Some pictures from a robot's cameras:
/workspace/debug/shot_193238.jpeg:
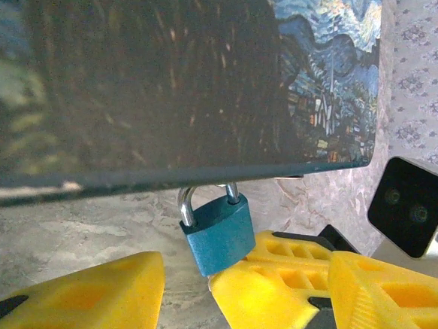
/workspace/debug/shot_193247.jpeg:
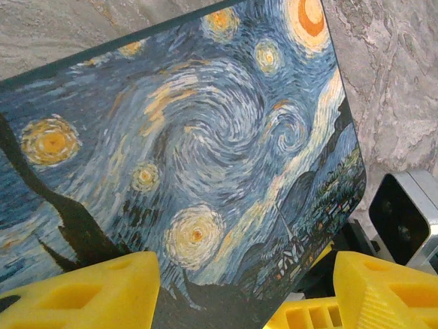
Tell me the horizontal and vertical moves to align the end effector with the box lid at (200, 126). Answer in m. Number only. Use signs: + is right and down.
[-0.016, -0.037]
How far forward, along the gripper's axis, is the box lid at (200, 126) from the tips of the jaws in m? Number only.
0.028
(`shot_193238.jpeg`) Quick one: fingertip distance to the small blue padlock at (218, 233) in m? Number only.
0.017
